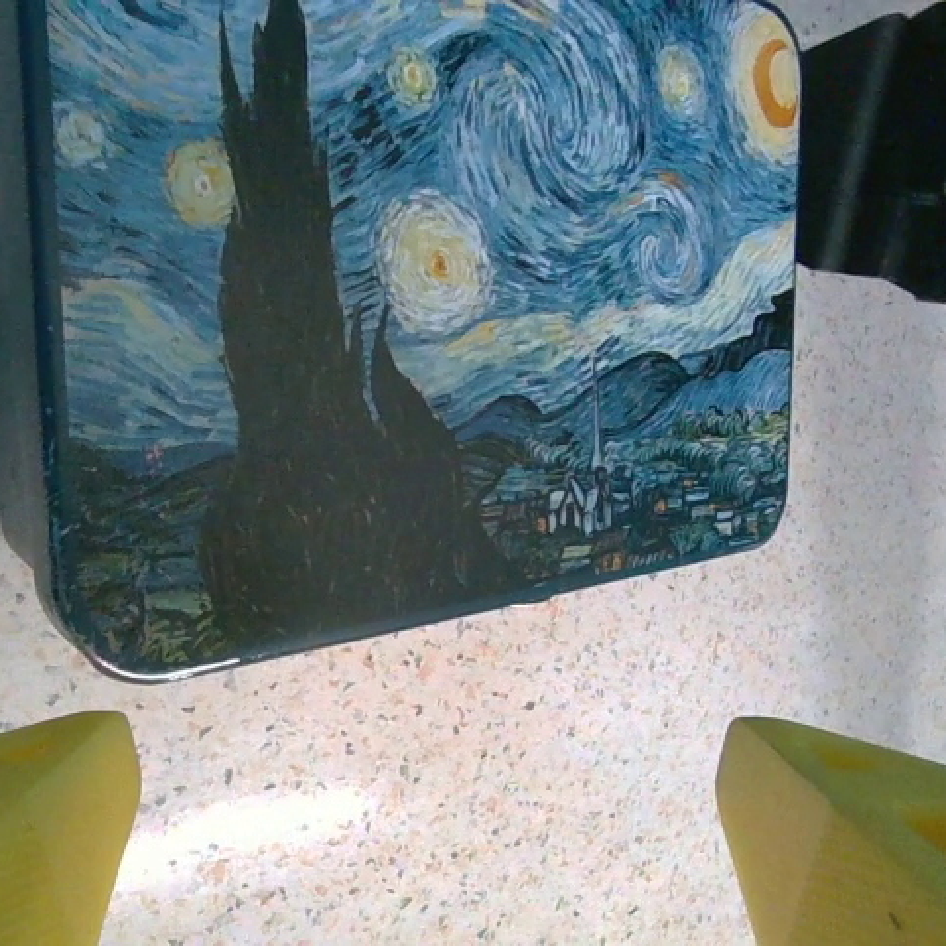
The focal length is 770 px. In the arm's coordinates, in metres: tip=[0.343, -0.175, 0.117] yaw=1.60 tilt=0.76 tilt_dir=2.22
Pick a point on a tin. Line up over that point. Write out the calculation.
Tin: pixel (416, 296)
Where the gripper would land: (300, 682)
Offset right in the image ≈ 0.021 m
Offset up in the image ≈ 0.061 m
Image right, in the arm's axes = (cos(yaw), sin(yaw)) = (cos(1.60), sin(1.60)) = (-0.029, 1.000)
Image up, in the arm's axes = (-sin(yaw), cos(yaw)) = (-1.000, -0.029)
Move = offset right · image right + offset up · image up = 0.021 · (-0.029, 1.000) + 0.061 · (-1.000, -0.029) = (-0.062, 0.019) m
Goal = tip + move = (0.343, -0.175) + (-0.062, 0.019) = (0.281, -0.156) m
Distance to move = √((-0.062)² + 0.019²) = 0.065 m
Lined up to begin with (within 0.02 m)? 0.065 ≥ 0.02, so no
